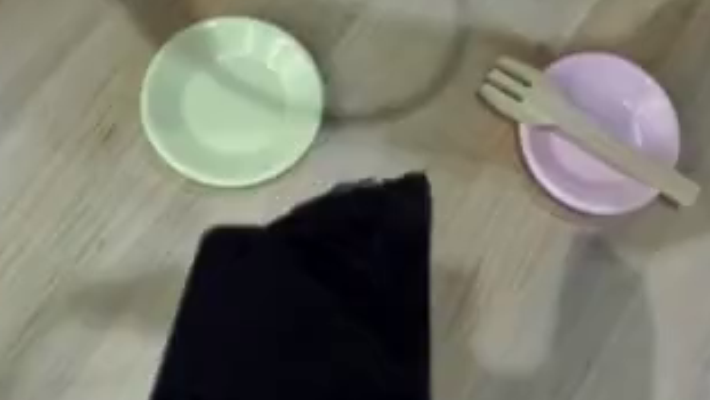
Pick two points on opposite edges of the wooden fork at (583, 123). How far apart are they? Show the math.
Physical span ≈ 10.0 cm
Edges: (487, 74), (678, 171)
Apparent span = √((678 - 487)² + (171 - 74)²) = 214 px
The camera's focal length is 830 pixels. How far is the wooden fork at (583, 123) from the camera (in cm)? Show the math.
Depth = focal length × physical span / apparent span = 830 × 10.0 / 214 = 38.8 cm
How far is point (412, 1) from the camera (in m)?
0.409
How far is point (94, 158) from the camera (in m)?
0.366
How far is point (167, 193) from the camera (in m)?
0.367
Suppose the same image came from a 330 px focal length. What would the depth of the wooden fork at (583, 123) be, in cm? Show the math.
Depth = focal length × physical span / apparent span = 330 × 10.0 / 214 = 15.4 cm
